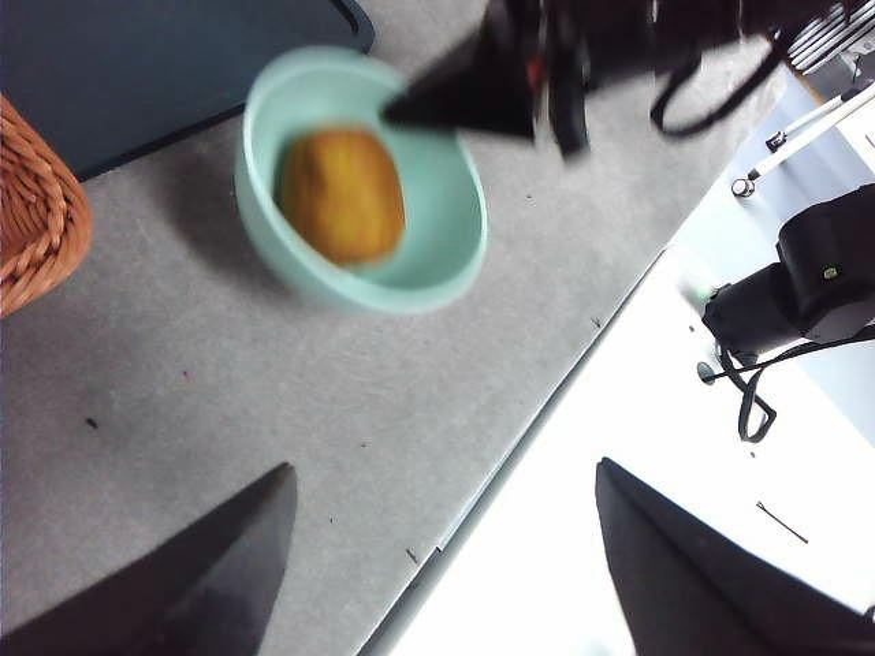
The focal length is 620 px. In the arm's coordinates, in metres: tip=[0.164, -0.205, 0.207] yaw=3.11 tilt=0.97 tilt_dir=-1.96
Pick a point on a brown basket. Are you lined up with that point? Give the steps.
Brown basket: pixel (44, 205)
Where the gripper would land if lowered vertically: (255, 595)
Error right in the image: about -0.109 m
Error up in the image: about 0.119 m
Image right, in the arm's axes = (cos(yaw), sin(yaw)) = (cos(3.11), sin(3.11)) = (-1.000, 0.032)
Image up, in the arm's axes = (-sin(yaw), cos(yaw)) = (-0.032, -1.000)
Move = error right * image right + error up * image up = -0.109 * (-1.000, 0.032) + 0.119 * (-0.032, -1.000) = (0.105, -0.122) m
Goal = tip + move = (0.164, -0.205) + (0.105, -0.122) = (0.269, -0.327) m
Length of the move = sqrt(0.105^2 + (-0.122)^2) = 0.161 m
Lined up (within 0.02 m)? 0.161 >= 0.02, so no
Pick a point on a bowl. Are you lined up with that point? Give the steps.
Bowl: pixel (308, 89)
Where the gripper would land if lowered vertically: (255, 595)
Error right in the image: about -0.024 m (measured in the arm's xy plane; from this camera angle, the point appears right of the landing spot)
Error up in the image: about 0.216 m
Image right, in the arm's axes = (cos(yaw), sin(yaw)) = (cos(3.11), sin(3.11)) = (-1.000, 0.032)
Image up, in the arm's axes = (-sin(yaw), cos(yaw)) = (-0.032, -1.000)
Move = error right * image right + error up * image up = -0.024 * (-1.000, 0.032) + 0.216 * (-0.032, -1.000) = (0.017, -0.217) m
Goal = tip + move = (0.164, -0.205) + (0.017, -0.217) = (0.181, -0.422) m
Length of the move = sqrt(0.017^2 + (-0.217)^2) = 0.218 m
Lined up (within 0.02 m)? 0.218 >= 0.02, so no
